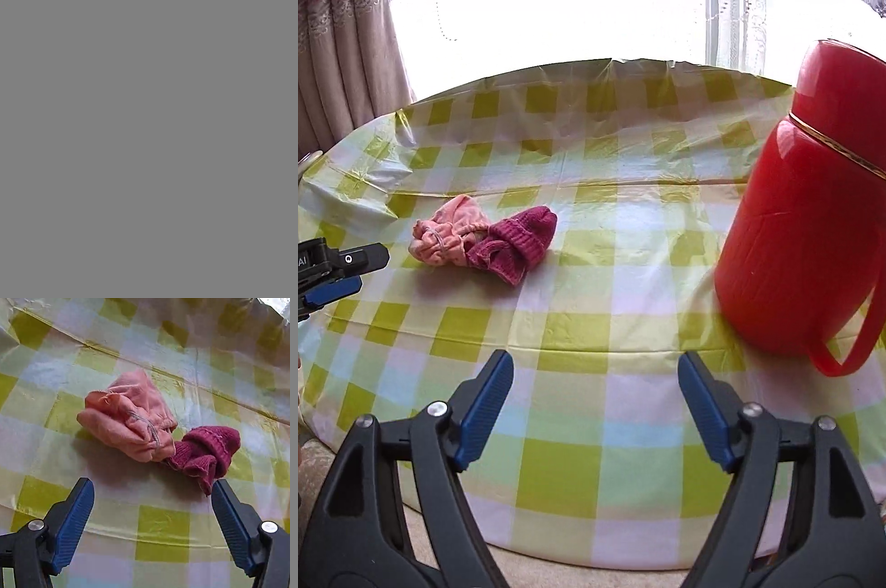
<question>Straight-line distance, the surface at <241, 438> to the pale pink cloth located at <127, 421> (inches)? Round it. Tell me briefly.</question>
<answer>Around 9 inches.</answer>
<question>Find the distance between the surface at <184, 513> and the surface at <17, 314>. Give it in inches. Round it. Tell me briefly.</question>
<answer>roughly 13 inches</answer>
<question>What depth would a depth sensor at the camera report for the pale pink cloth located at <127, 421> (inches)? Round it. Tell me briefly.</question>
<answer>It's 8 inches away.</answer>
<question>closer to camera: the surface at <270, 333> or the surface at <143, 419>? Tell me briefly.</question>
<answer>The surface at <143, 419> is the nearer one.</answer>
